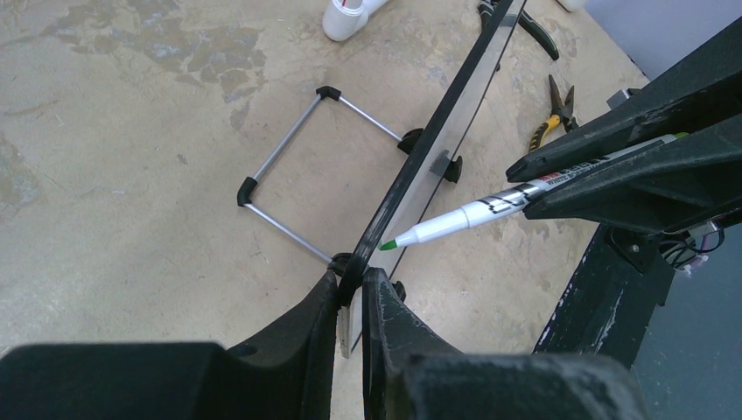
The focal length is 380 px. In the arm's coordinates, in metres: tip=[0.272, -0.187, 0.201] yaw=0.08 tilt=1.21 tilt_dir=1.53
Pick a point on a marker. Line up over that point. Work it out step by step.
Marker: pixel (503, 203)
Where the gripper would land: (356, 274)
Error right in the picture ≈ 0.049 m
Error up in the picture ≈ 0.025 m
Picture right, in the arm's axes = (cos(yaw), sin(yaw)) = (cos(0.08), sin(0.08)) = (0.997, 0.080)
Picture up, in the arm's axes = (-sin(yaw), cos(yaw)) = (-0.080, 0.997)
Move = error right × picture right + error up × picture up = 0.049 × (0.997, 0.080) + 0.025 × (-0.080, 0.997) = (0.047, 0.029) m
Target = tip + move = (0.272, -0.187) + (0.047, 0.029) = (0.319, -0.158) m
Length of the move = √(0.047² + 0.029²) = 0.055 m
Lined up to begin with (within 0.02 m)? 0.055 ≥ 0.02, so no
